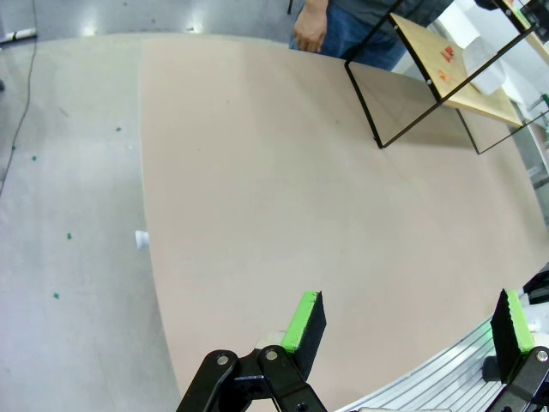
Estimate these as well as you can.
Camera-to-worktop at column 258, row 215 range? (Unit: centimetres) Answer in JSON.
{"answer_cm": 44}
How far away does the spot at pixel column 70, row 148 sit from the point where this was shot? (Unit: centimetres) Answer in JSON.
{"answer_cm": 100}
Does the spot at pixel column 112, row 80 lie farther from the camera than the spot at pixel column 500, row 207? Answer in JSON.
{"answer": true}
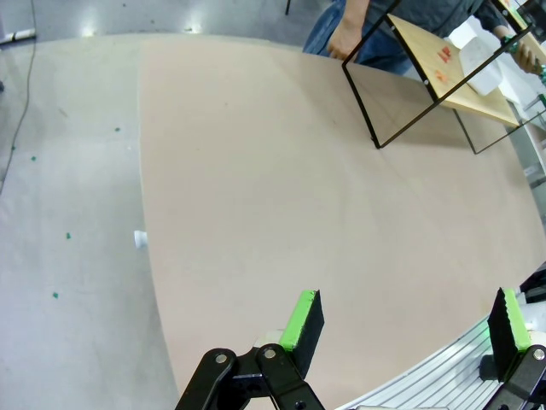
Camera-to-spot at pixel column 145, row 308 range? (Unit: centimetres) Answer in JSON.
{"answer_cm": 97}
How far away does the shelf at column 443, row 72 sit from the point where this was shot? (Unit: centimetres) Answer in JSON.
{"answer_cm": 48}
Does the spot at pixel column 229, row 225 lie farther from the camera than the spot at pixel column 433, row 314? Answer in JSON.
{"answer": false}
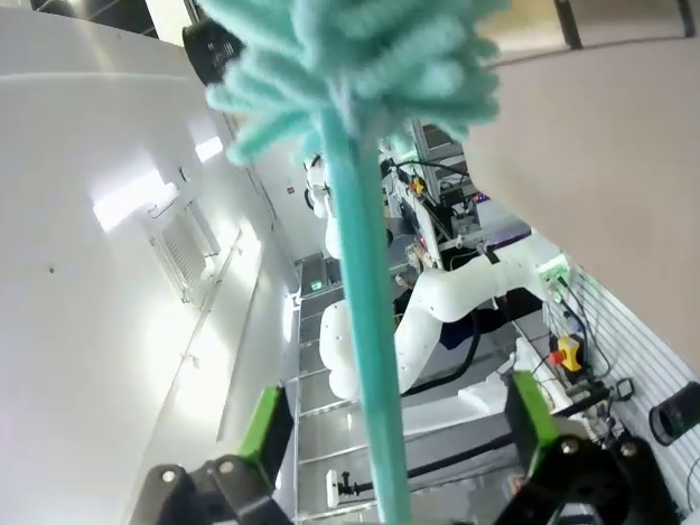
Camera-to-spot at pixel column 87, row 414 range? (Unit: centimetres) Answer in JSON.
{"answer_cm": 147}
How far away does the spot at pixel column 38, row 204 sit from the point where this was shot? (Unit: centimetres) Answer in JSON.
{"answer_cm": 155}
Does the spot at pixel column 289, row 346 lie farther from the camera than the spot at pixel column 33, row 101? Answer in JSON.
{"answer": true}
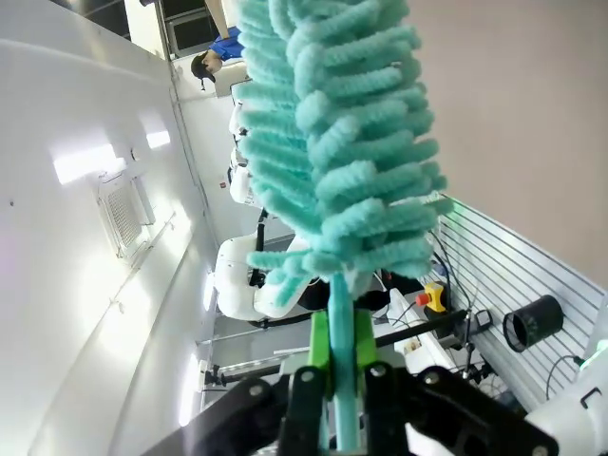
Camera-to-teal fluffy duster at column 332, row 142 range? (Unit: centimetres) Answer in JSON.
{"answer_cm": 10}
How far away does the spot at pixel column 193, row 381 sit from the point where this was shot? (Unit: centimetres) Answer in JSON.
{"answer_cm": 327}
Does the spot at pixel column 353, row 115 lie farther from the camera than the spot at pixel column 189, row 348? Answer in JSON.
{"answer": false}
